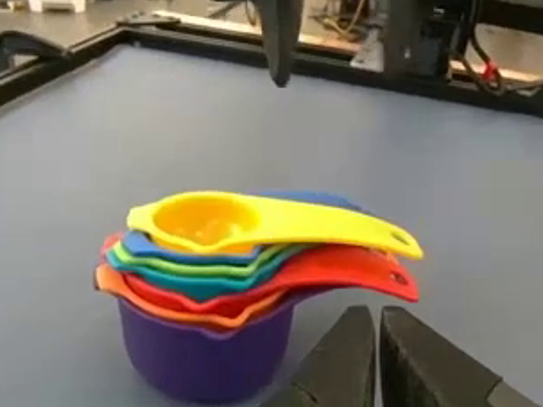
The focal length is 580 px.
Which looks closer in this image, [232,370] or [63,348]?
[232,370]

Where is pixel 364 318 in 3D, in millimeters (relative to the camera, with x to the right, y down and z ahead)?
(16, 20, 97)

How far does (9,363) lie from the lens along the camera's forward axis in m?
0.276

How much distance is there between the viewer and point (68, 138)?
0.487m

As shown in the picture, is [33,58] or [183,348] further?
[33,58]

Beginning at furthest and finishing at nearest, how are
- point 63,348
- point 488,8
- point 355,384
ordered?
1. point 488,8
2. point 63,348
3. point 355,384

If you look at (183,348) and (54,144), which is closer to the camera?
(183,348)

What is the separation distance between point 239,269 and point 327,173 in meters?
0.249

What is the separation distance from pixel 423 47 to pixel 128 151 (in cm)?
34.8

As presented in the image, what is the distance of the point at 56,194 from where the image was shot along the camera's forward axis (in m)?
0.410

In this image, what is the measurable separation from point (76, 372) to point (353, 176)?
0.870ft

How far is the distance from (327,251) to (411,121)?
0.365 meters

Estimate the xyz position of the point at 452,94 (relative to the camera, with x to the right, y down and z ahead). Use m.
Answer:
(0.201, -0.121, 0.635)

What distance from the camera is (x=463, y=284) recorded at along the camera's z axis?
0.350 metres

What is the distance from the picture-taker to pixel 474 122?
58.5 cm

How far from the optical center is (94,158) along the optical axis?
1.506ft

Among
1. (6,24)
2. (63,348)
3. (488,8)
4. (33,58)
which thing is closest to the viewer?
(63,348)

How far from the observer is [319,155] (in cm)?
49.5

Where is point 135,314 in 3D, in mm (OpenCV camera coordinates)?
(-57, 47, 249)

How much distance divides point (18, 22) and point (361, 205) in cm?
402.8

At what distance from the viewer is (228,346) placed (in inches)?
9.57

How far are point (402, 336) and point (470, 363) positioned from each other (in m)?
0.013

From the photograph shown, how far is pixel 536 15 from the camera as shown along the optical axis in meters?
0.940
